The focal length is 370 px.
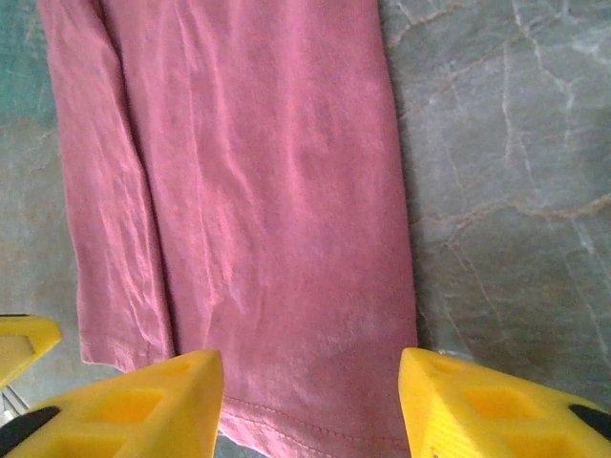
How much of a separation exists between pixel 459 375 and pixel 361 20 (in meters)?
0.10

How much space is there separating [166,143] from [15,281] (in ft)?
1.34

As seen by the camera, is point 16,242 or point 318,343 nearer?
point 318,343

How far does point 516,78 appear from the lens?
3.29 inches

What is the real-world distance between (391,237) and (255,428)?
0.297ft

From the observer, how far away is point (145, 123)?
187 mm

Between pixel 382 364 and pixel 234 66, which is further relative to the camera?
pixel 234 66

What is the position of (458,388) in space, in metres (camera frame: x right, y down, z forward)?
(0.028, 0.031, 0.070)

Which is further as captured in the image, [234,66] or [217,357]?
[234,66]

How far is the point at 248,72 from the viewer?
13.7cm

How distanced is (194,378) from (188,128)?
12.1cm

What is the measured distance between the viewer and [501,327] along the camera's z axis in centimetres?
9.2

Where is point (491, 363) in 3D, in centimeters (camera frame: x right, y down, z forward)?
(4.7, 3.5, 9.5)

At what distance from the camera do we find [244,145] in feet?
0.47

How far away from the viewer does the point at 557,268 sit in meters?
0.08

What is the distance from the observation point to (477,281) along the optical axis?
95mm

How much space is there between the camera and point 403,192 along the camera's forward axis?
0.10m

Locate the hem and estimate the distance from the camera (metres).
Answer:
(311,440), 0.122 metres
